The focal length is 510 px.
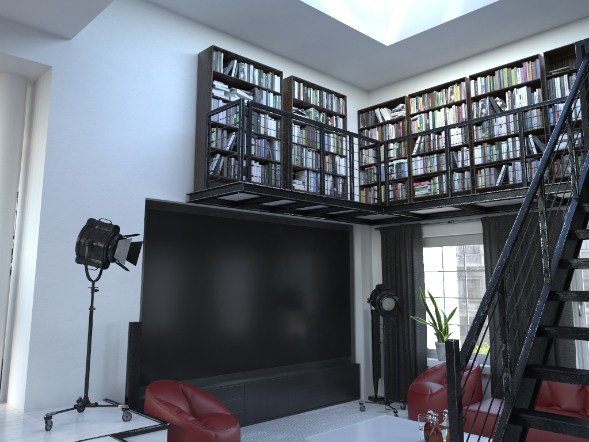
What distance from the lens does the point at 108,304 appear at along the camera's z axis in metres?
4.75

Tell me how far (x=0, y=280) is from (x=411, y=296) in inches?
188

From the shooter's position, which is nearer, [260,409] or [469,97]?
[260,409]

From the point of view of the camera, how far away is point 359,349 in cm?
719

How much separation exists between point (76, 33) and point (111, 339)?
284 cm

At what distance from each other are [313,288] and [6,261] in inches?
144

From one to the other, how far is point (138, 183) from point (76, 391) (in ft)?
6.48

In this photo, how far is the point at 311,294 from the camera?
22.1ft

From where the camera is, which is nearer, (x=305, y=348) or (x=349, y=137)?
(x=349, y=137)

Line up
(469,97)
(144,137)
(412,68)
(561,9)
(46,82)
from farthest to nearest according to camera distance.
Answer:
1. (412,68)
2. (469,97)
3. (561,9)
4. (144,137)
5. (46,82)

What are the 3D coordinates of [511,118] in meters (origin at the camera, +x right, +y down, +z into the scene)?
(2.53, -0.96, 5.95)

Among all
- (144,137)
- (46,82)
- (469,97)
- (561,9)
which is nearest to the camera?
(46,82)

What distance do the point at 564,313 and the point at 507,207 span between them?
4.38 feet

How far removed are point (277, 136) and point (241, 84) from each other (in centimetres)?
74

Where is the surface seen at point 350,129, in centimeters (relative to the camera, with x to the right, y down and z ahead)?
(82, -104, 751)

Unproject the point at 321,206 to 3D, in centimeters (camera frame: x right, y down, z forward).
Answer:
(34, 8, 626)

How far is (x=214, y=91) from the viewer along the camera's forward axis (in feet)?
18.2

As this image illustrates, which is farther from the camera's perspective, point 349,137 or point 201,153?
point 349,137

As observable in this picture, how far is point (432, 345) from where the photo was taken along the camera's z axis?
22.3 feet

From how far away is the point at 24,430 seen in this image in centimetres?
367

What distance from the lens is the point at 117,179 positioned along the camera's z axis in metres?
4.96

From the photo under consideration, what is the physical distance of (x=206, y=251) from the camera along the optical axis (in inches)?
224

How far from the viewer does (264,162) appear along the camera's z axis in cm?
607
